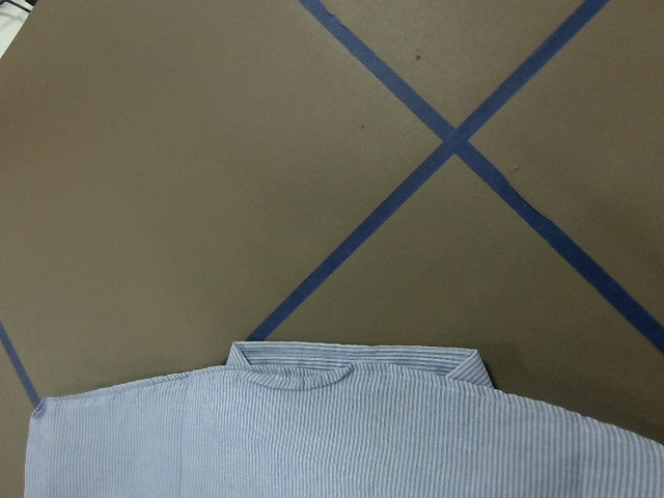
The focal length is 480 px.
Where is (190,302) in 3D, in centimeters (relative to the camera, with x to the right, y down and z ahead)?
(-10.5, 4.1, 35.4)

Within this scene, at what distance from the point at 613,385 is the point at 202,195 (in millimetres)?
288

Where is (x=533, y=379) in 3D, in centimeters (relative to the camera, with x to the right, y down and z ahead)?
(10.9, 7.2, 26.1)

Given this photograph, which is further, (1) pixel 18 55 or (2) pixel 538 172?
(1) pixel 18 55

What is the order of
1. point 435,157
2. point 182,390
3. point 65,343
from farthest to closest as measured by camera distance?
point 65,343 > point 182,390 > point 435,157

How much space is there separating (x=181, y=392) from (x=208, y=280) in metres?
0.08

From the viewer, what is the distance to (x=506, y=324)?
269 mm

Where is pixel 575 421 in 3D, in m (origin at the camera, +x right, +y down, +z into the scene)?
(0.123, 0.089, 0.243)

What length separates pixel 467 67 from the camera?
0.953 feet

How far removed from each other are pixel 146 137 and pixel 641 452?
38.6 cm

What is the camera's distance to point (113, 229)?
39.3 cm

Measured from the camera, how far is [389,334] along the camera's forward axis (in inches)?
11.56

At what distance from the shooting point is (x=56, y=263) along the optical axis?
0.42 m

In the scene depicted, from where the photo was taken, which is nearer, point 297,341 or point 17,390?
point 297,341

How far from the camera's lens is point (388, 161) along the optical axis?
0.30m

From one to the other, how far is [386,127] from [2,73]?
1.360ft

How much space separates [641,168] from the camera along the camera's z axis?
9.81 inches

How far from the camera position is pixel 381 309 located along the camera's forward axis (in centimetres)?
29.7

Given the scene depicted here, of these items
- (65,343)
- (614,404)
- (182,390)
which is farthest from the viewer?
(65,343)

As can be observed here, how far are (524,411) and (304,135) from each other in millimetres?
218

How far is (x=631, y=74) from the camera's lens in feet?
0.84

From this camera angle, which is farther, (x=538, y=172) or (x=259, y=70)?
(x=259, y=70)

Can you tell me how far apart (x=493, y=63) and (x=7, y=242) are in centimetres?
44.3
